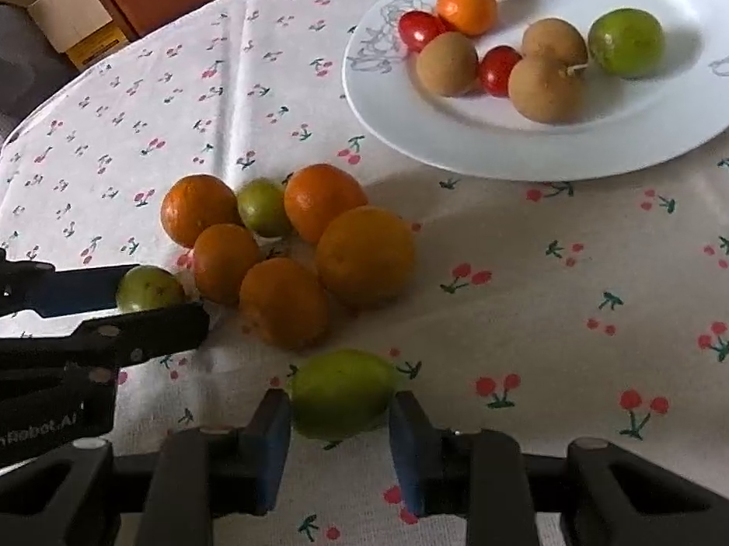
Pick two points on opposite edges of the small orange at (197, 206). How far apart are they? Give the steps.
Physical size ≈ 3.4 cm
Edges: (162, 225), (231, 190)
Size in pixels = sqrt((231 - 162)^2 + (225 - 190)^2) = 77 px
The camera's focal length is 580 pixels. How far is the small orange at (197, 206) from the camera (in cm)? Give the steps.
Depth = focal length * physical size / size in pixels = 580 * 3.4 / 77 = 25.6 cm
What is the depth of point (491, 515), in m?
0.07
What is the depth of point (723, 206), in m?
0.17
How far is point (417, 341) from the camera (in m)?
0.19
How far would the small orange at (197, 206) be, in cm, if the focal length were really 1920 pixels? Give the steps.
Depth = focal length * physical size / size in pixels = 1920 * 3.4 / 77 = 84.8 cm
